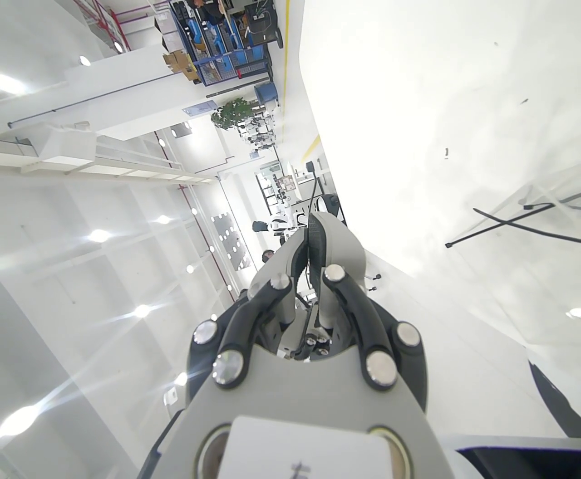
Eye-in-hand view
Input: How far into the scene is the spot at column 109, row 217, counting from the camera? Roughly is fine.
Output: Its depth is about 4.3 metres.
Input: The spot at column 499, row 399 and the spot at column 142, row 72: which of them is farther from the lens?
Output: The spot at column 142, row 72 is further.
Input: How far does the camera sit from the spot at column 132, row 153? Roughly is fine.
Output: The camera is 5.1 metres from the spot at column 132, row 153.
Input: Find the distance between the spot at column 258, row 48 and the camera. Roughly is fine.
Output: It's about 4.1 metres away.
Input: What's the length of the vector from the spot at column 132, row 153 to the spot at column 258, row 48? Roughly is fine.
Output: It comes to 3.9 metres.
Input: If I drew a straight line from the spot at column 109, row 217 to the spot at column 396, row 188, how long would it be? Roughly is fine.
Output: Around 5.9 metres, point to point.
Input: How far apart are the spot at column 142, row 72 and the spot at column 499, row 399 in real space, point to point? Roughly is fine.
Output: I'd say 6.9 metres.
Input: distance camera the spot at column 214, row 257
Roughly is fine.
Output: Looks like 6.7 metres.
